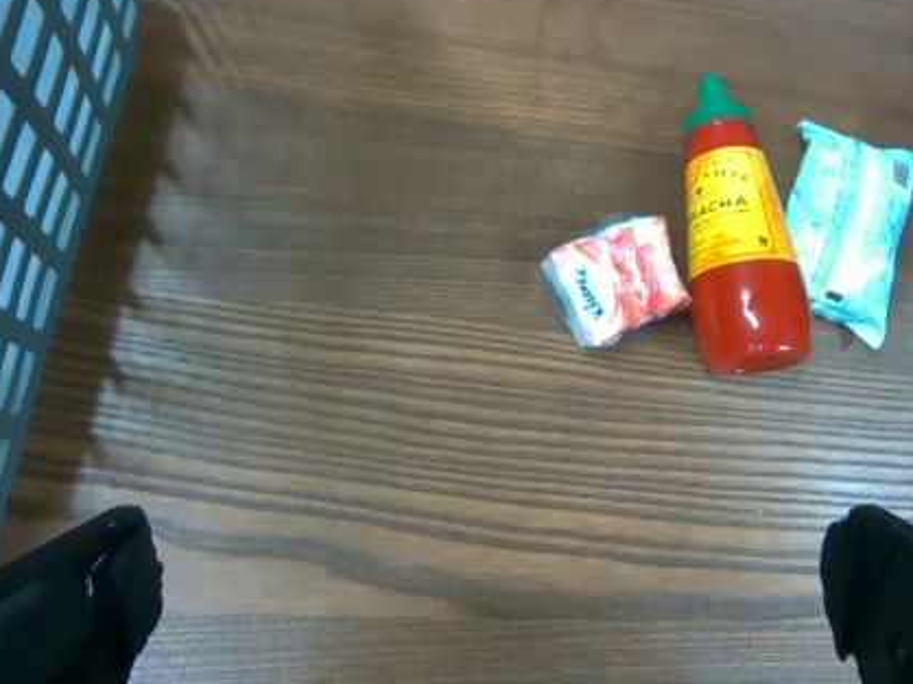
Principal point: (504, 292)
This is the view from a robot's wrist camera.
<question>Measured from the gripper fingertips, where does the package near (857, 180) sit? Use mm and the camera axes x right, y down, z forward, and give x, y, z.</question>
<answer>211, -100, 321</answer>
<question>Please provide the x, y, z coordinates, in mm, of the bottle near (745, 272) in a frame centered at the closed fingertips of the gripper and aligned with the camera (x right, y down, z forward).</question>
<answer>127, -44, 269</answer>
